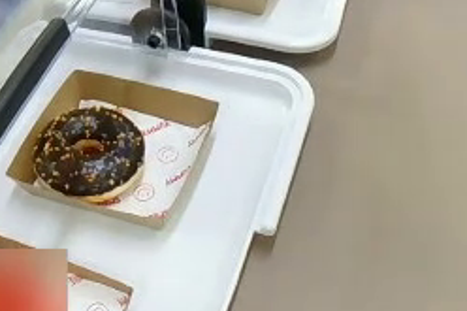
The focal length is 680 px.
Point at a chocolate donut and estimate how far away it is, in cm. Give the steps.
Location: (89, 155)
Endpoints: (34, 155), (144, 155)
Apparent size = 144 - 34 = 110 px
Physical size ~ 9.0 cm
Distance from the camera = focal length * physical size / apparent size = 680 * 9.0 / 110 = 55.6 cm
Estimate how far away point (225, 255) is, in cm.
51.4
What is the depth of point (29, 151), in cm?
54.9
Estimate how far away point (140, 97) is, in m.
0.600
